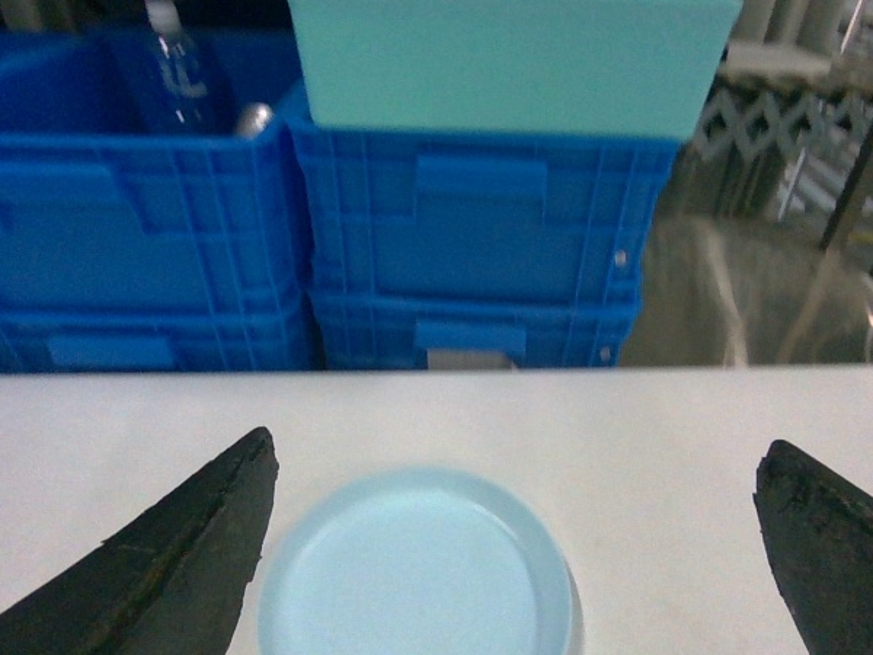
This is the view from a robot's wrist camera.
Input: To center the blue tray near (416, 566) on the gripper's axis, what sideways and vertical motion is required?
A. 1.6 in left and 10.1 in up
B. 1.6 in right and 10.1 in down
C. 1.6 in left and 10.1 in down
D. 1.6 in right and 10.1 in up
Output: C
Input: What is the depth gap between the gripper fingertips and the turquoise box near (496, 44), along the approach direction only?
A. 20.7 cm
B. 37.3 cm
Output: B
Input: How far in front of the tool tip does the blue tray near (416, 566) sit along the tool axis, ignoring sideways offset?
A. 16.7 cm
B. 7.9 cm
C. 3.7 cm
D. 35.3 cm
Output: A
